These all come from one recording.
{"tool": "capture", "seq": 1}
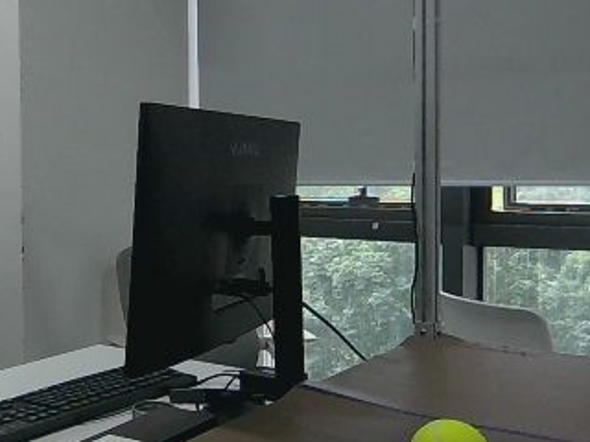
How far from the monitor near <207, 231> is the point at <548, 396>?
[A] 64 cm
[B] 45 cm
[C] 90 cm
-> [B]
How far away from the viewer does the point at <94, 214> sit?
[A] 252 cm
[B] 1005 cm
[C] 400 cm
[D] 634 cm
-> [A]
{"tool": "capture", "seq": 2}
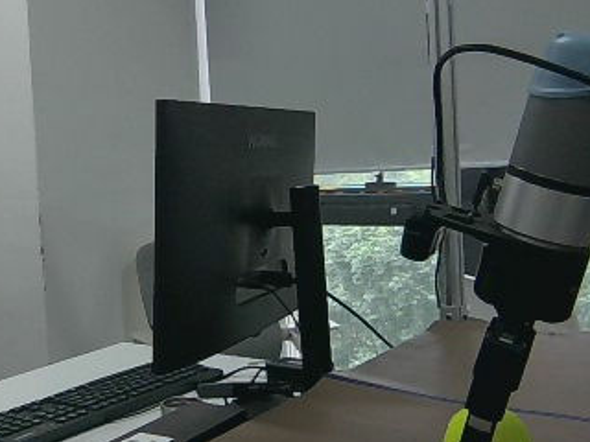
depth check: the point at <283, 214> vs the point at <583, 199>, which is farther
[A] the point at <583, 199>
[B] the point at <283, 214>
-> [B]
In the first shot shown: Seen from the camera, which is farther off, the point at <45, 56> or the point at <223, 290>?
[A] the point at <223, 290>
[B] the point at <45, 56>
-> [B]
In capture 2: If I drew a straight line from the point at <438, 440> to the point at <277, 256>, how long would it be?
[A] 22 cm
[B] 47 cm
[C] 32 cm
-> [B]
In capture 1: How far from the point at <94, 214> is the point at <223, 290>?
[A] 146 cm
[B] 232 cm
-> [A]
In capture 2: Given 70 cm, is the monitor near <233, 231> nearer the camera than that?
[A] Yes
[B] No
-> [B]
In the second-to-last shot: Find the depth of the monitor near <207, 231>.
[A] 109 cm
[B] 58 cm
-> [A]
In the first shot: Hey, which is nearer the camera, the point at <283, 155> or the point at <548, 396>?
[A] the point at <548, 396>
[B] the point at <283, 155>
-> [A]
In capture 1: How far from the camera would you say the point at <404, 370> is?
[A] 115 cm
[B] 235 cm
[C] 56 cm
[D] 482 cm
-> [A]
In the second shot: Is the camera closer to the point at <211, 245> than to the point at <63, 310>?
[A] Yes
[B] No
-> [A]
